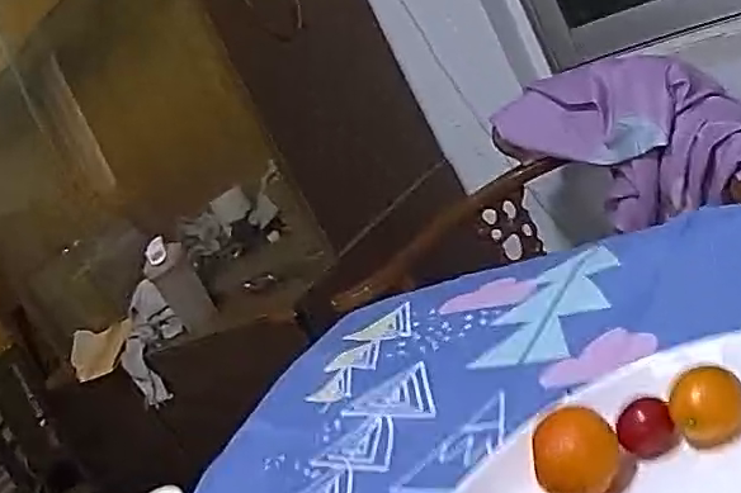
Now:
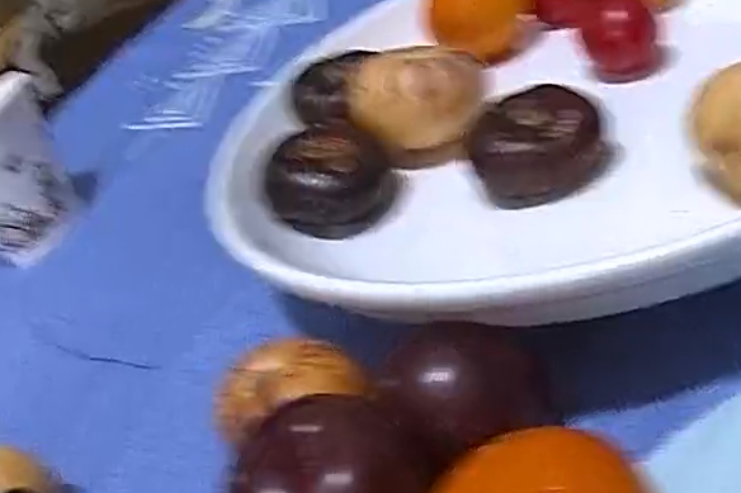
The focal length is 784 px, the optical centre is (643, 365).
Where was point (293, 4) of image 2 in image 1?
[403, 391]
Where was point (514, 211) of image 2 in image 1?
out of view
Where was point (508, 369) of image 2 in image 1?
out of view
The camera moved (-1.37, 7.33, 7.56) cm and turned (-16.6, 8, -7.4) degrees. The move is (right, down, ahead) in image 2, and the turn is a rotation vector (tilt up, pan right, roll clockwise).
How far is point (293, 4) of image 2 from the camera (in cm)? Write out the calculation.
Match in image 1: (403, 391)
Lens distortion: too large to triangulate
Depth ≈ 44.3 cm
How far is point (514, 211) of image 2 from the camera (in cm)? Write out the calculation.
Match in image 1: out of view, so can't triangulate
Depth ≈ 22.1 cm
